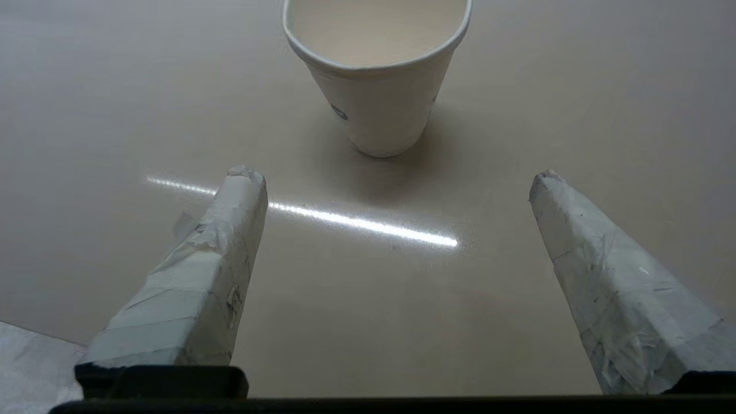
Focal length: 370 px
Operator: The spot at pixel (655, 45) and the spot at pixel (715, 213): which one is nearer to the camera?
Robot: The spot at pixel (715, 213), I think.
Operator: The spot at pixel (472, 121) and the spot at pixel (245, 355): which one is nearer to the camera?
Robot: The spot at pixel (245, 355), I think.
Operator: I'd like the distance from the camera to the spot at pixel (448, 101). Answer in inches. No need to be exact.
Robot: The camera is 9 inches from the spot at pixel (448, 101).
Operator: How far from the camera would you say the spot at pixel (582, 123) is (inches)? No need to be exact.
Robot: It's 9 inches away.
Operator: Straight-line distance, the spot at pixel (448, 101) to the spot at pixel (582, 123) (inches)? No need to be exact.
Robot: Roughly 3 inches.
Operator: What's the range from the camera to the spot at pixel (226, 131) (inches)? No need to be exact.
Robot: Roughly 10 inches from the viewpoint.
